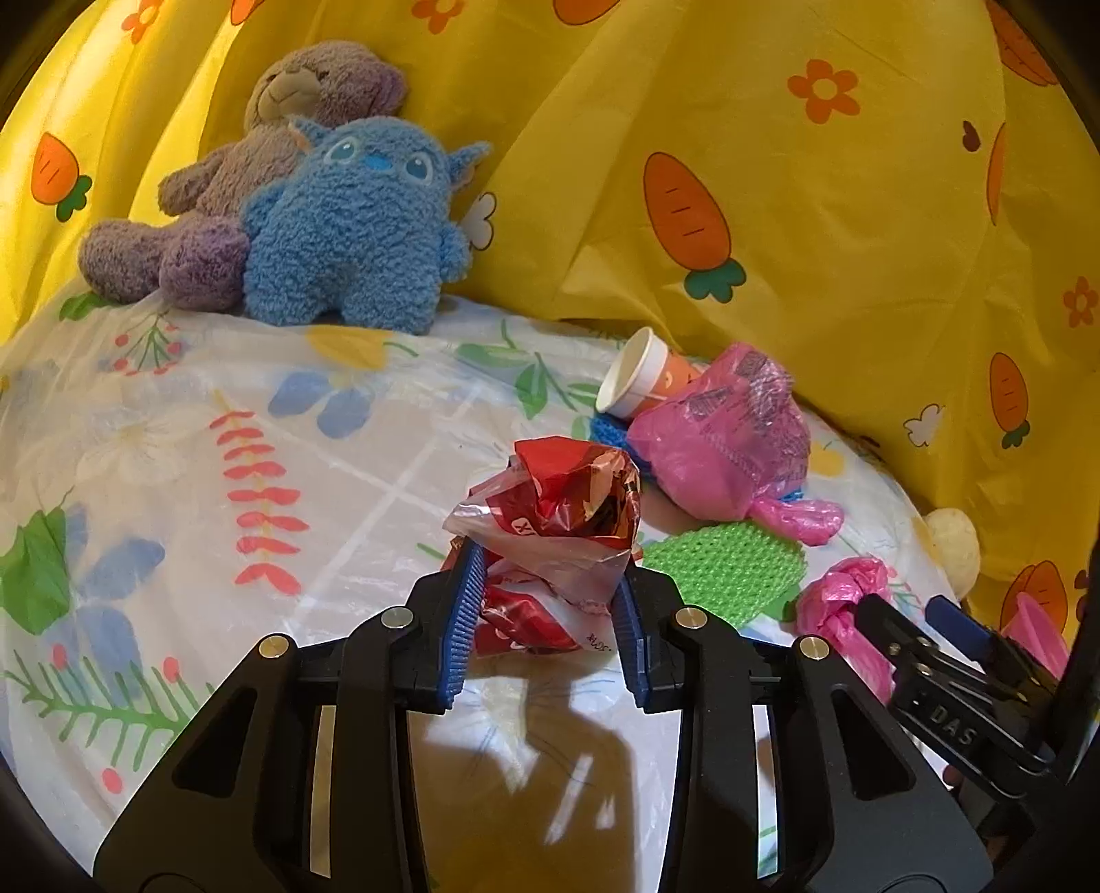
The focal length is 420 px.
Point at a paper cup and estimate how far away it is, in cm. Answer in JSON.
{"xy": [639, 375], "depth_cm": 27.1}
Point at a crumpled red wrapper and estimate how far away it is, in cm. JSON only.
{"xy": [551, 543], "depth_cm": 10.0}
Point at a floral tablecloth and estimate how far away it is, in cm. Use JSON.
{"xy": [207, 447], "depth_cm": 17.0}
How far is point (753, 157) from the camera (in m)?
0.314
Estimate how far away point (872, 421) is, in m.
0.374
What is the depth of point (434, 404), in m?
0.260
